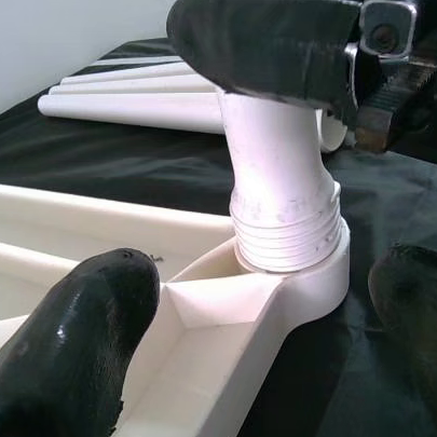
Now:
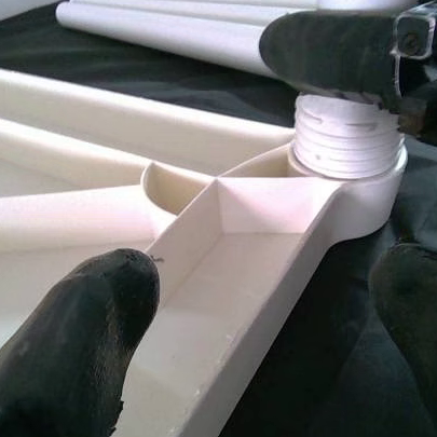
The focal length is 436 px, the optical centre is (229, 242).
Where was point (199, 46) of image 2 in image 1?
[168, 118]
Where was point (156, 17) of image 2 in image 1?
[128, 96]
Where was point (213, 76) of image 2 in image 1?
[185, 143]
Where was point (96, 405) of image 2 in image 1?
on the gripper
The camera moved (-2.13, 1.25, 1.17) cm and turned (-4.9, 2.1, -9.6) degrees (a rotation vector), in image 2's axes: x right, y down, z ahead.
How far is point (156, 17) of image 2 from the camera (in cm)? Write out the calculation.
In image 1: (128, 96)
Lens distortion: small
With the camera's turn undone = (128, 96) rotated by (4.9, -2.1, 9.6) degrees = (137, 35)
Shift in x = 137 - 156 = -19 px
Pixels from centre = 137 - 229 = -92 px
Depth = (focal length · move right - pixels from centre · move ahead) / shift = (436 · (-2.13) - (-92) · 1.17) / (-19) = (-928.68 - (-107.64)) / (-19) = -821.04 / (-19) = 43.2 cm
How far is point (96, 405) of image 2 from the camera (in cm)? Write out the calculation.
In image 1: it moves with the camera, so can't triangulate
Depth by eye ≈ 6.7 cm
